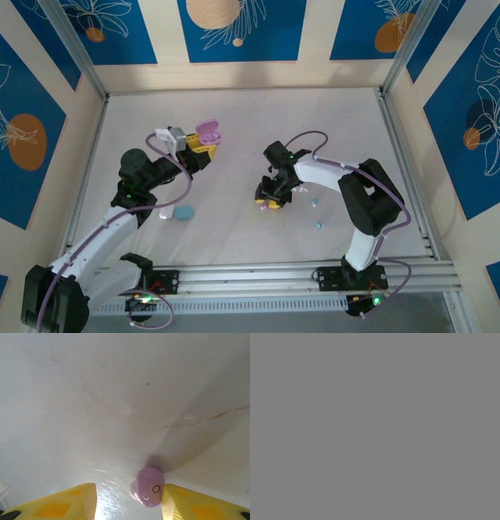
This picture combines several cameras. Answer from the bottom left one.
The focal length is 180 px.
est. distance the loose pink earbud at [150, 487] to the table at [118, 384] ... 5.5 cm.
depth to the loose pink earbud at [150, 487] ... 9.5 cm.
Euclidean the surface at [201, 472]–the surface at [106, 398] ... 5.8 cm.
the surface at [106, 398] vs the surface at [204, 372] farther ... The surface at [106, 398].
